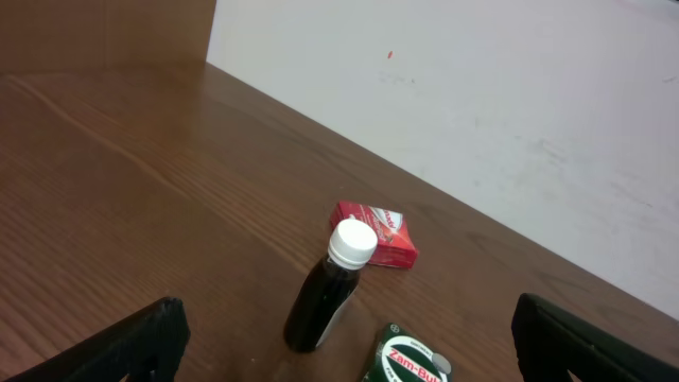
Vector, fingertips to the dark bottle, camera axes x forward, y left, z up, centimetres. 13.3, 0.6, -2.6
